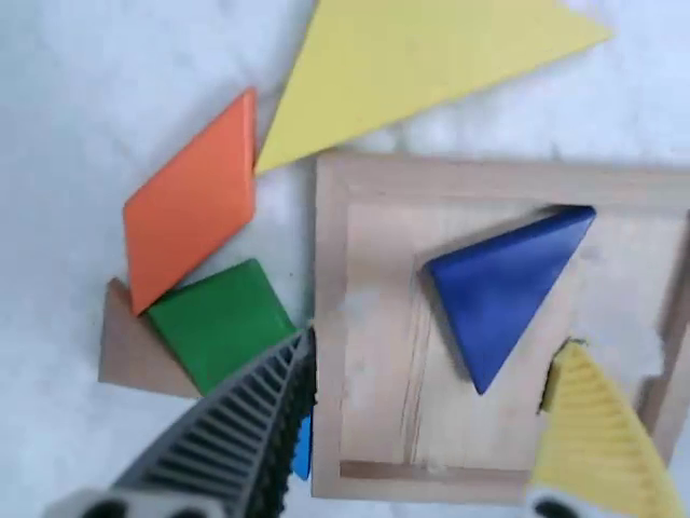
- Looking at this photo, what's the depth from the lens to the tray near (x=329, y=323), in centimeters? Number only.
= 15.1
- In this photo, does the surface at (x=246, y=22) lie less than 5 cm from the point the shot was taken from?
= no
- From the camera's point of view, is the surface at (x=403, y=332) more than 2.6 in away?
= yes
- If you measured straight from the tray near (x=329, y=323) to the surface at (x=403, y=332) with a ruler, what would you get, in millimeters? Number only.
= 25
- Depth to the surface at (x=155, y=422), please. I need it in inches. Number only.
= 7.0
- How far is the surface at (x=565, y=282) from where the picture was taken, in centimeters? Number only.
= 14.4
